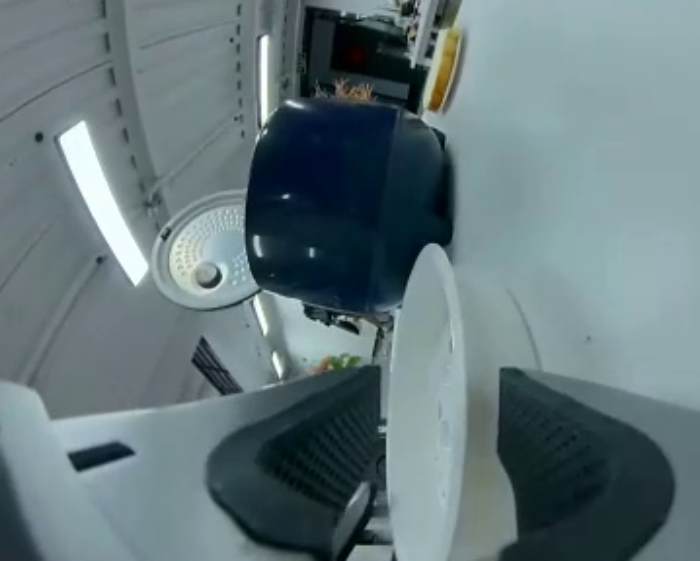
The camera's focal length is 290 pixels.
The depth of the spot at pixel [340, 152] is 1 ft.
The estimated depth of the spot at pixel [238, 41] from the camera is 10 ft.
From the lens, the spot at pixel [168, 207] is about 8 ft away.
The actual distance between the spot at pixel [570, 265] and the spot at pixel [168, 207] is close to 10 ft.
